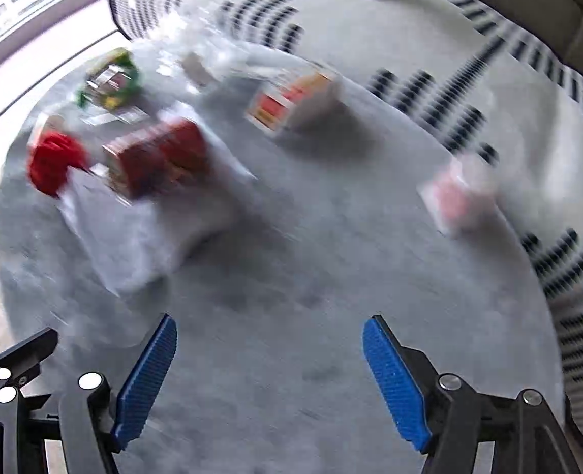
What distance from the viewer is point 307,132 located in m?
0.35

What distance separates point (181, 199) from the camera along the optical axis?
30.5 cm

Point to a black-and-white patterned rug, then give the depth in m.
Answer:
[448,80], 0.402 m

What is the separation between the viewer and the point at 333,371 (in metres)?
0.25

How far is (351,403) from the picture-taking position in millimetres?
236

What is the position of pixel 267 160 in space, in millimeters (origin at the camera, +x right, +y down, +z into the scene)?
(-26, -83, 335)

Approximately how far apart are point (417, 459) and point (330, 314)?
6.47 inches

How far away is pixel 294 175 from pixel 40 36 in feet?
8.05

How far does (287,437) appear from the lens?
22.1 cm

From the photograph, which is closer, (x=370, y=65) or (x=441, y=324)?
(x=441, y=324)

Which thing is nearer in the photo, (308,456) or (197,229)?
(308,456)

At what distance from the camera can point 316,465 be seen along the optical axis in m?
0.21

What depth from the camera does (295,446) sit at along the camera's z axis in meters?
0.22

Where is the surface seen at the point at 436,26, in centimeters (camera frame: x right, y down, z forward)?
(29.4, -41.0, 46.3)

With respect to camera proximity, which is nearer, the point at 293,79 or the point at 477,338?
the point at 477,338

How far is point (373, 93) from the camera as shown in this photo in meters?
0.44

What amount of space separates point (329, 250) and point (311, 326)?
74mm

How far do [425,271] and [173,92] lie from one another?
0.39 m
